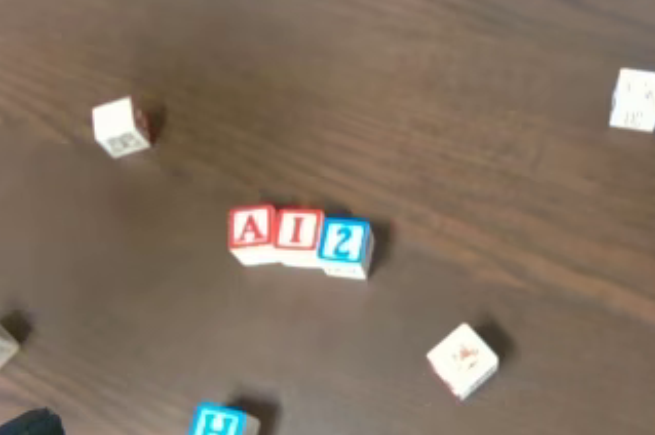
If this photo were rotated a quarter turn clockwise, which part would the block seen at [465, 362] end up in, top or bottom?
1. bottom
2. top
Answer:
1.
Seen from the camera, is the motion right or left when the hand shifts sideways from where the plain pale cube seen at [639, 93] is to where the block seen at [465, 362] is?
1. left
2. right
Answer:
1.
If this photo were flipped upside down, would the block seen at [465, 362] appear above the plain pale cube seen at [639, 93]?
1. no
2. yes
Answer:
2.
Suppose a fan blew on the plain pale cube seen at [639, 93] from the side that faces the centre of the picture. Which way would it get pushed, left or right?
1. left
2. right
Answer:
2.
